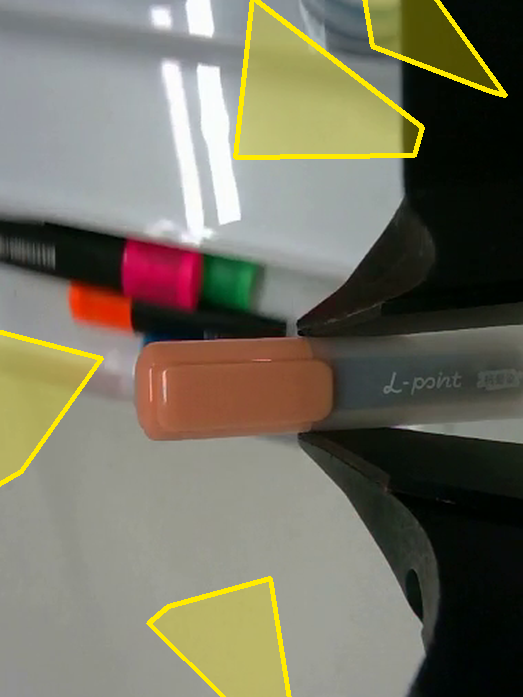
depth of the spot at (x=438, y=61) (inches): 1.3
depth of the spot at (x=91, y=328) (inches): 11.1
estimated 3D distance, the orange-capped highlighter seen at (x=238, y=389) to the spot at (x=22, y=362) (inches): 8.4
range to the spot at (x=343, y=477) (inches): 4.3
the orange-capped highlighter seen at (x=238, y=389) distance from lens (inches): 4.7
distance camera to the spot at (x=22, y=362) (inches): 11.5
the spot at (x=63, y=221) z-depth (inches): 9.6
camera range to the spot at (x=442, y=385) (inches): 5.2
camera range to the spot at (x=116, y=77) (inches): 9.7
